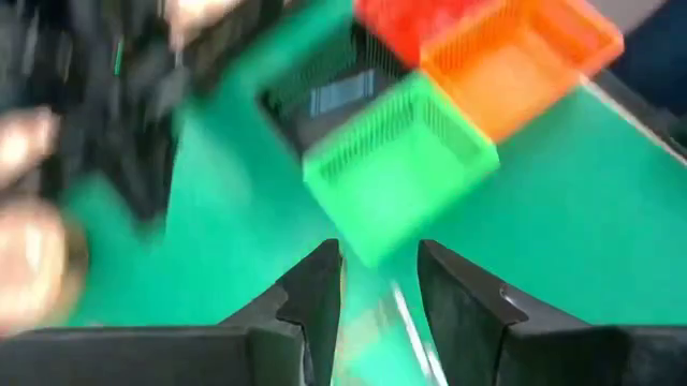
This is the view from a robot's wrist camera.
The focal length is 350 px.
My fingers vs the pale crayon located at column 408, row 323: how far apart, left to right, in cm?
5.1 centimetres to the right
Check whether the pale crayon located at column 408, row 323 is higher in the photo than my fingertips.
No
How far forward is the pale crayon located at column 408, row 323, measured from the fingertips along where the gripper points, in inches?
Approx. 7.3 inches
